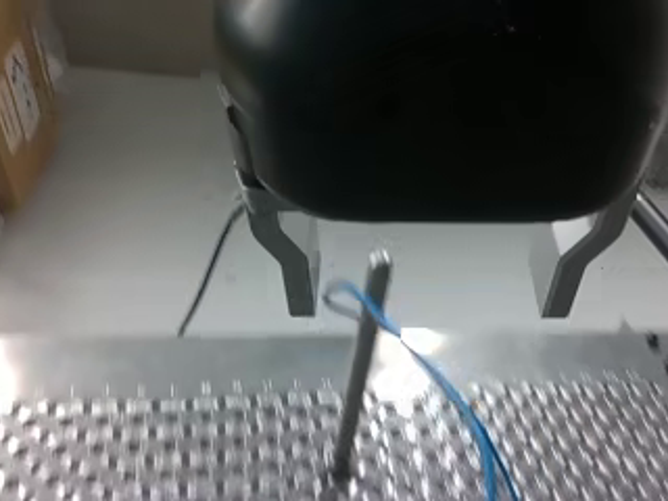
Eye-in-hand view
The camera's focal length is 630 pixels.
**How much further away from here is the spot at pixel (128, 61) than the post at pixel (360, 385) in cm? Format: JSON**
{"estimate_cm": 191.7}

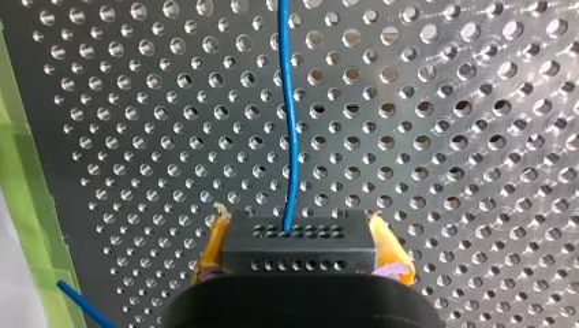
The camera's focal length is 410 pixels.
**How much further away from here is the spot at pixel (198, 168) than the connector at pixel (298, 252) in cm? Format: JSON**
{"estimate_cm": 17.0}

